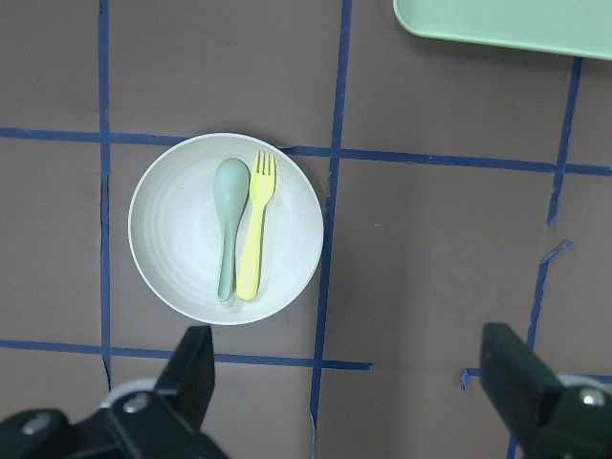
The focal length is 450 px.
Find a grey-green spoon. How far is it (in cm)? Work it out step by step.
Position in the image: (227, 221)
Edges: (220, 300), (233, 157)
Size in pixels = sqrt((233 - 220)^2 + (300 - 157)^2) = 144 px
True size ≈ 15.2 cm
Depth = focal length * true size / size in pixels = 450 * 15.2 / 144 = 47.5 cm
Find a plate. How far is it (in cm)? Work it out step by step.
Position in the image: (171, 229)
Edges: (156, 159), (295, 298)
Size in pixels = sqrt((295 - 156)^2 + (298 - 159)^2) = 197 px
True size ≈ 19.9 cm
Depth = focal length * true size / size in pixels = 450 * 19.9 / 197 = 45.5 cm
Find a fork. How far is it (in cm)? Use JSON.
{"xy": [252, 235], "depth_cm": 46.9}
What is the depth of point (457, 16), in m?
0.442
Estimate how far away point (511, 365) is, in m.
0.122
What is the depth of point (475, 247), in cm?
48.6
